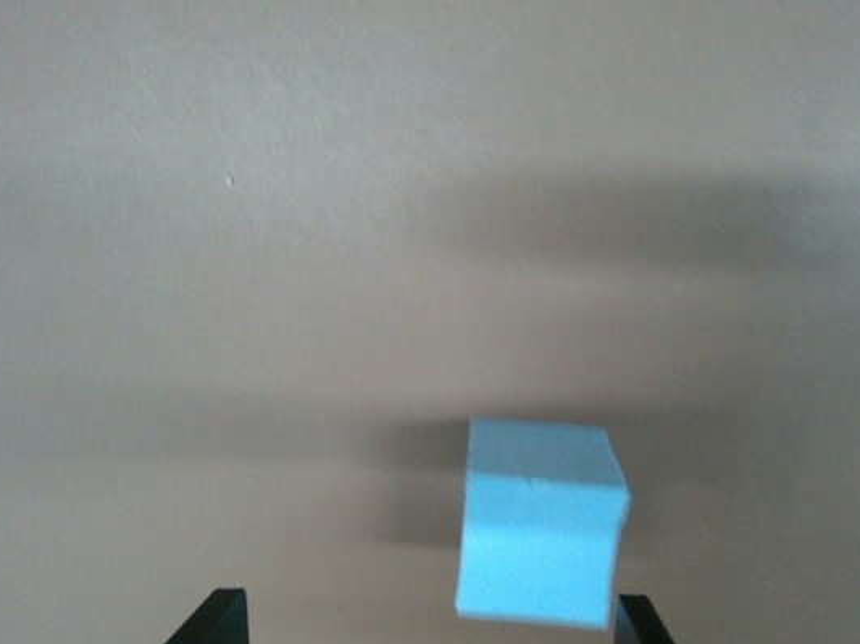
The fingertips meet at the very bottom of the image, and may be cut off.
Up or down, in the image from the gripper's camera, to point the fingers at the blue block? Up.
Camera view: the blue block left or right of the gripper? Right.
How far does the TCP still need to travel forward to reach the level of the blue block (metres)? ~0.058 m.
